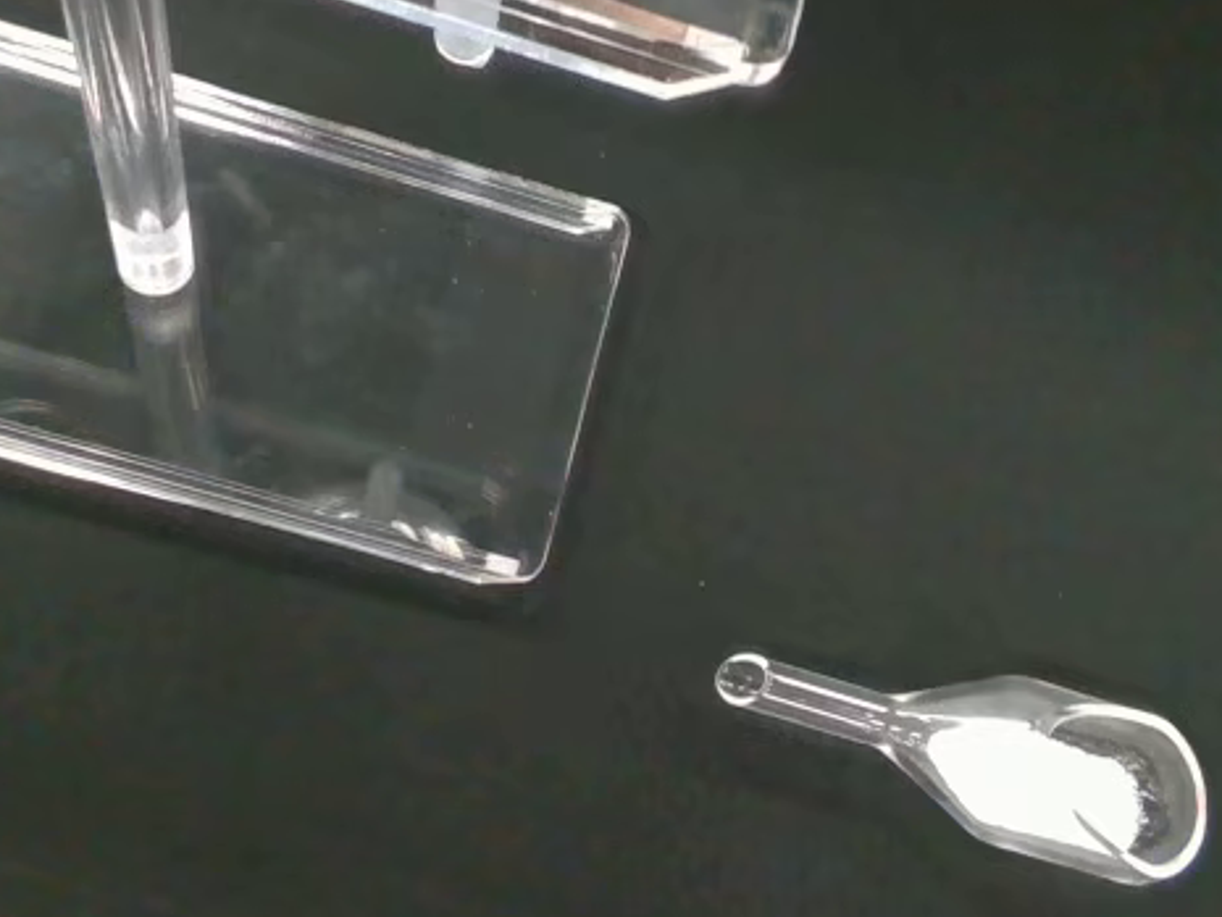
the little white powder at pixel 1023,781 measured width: 2.0 centimeters
